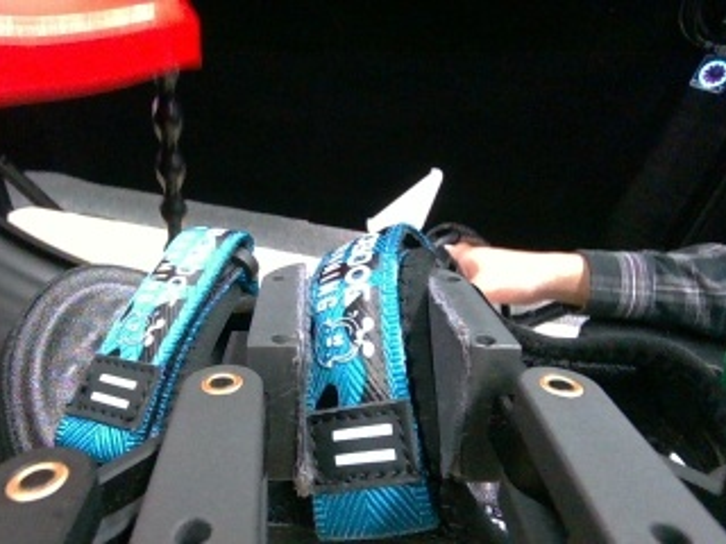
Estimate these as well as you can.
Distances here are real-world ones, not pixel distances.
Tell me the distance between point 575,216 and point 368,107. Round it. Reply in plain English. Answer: approx 0.7 m
